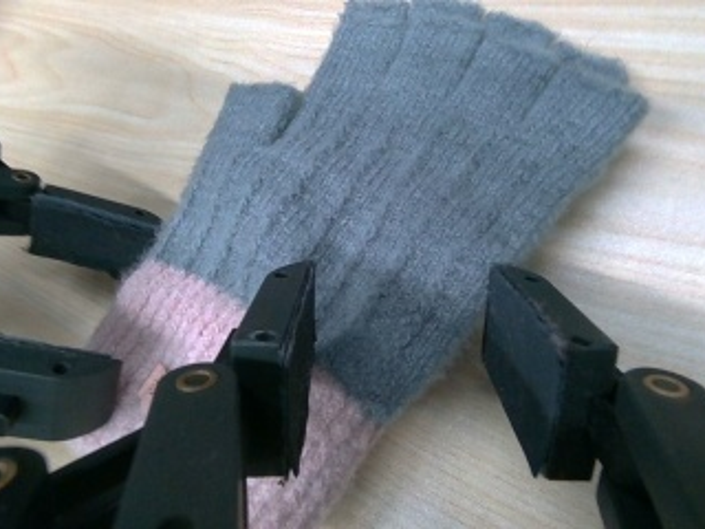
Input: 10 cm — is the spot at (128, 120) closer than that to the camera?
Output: no
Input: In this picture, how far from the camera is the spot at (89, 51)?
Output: About 23.2 cm from the camera.
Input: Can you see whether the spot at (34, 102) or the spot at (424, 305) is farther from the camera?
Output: Looks like the spot at (34, 102).
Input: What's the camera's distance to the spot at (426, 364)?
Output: I'd say 11.7 cm.
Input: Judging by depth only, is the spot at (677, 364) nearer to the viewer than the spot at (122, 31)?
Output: yes
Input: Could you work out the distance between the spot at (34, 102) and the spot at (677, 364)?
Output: I get 28.8 cm.
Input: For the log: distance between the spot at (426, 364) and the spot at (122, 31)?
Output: It comes to 21.5 cm.
